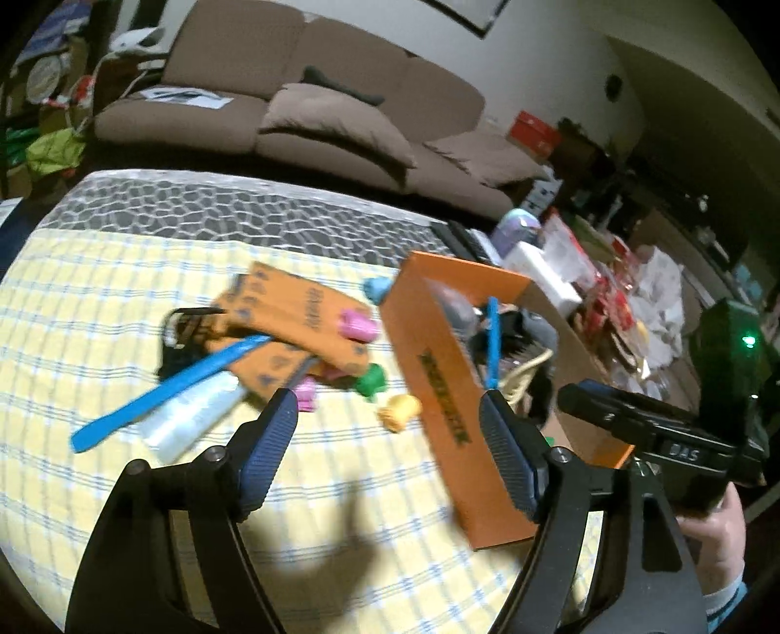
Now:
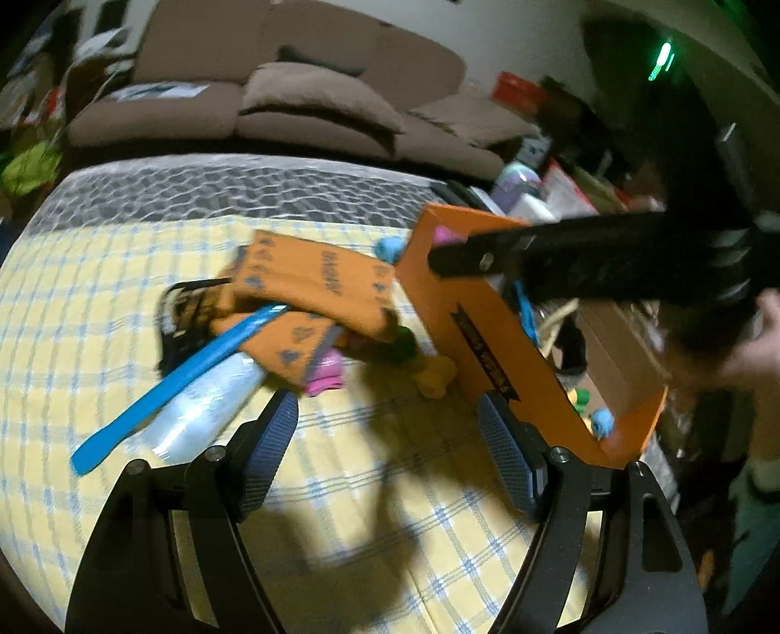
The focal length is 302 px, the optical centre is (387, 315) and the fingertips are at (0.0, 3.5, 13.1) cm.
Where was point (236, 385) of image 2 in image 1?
[221, 397]
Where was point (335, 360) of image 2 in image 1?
[308, 387]
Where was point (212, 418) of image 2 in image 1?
[198, 423]
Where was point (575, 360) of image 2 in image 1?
[538, 410]
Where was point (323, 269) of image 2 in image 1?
[307, 306]
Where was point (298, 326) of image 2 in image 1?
[278, 355]
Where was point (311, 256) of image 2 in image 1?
[298, 292]
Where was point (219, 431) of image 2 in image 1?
[202, 434]
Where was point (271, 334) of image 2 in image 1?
[254, 359]
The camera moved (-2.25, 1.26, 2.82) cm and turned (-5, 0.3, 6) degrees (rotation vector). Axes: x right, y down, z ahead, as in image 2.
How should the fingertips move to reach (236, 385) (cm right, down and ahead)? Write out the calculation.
Match in image 1: (221, 397)
Lens distortion: too large to triangulate
Estimated depth ≈ 16.2 cm
Right of the camera ≈ -9.1 cm
Down from the camera ≈ 4.2 cm
Offset = (right, down, depth) − fingertips = (-9.1, 4.2, 16.2) − (0.0, 3.5, 13.1) = (-9.1, 0.7, 3.1) cm
Would closing now pinch that exact spot? no
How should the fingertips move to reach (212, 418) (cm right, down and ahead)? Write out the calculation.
Match in image 1: (198, 423)
Lens distortion: too large to triangulate
Estimated depth ≈ 14.3 cm
Right of the camera ≈ -9.9 cm
Down from the camera ≈ 5.9 cm
Offset = (right, down, depth) − fingertips = (-9.9, 5.9, 14.3) − (0.0, 3.5, 13.1) = (-9.9, 2.4, 1.2) cm
Would closing now pinch that exact spot? no
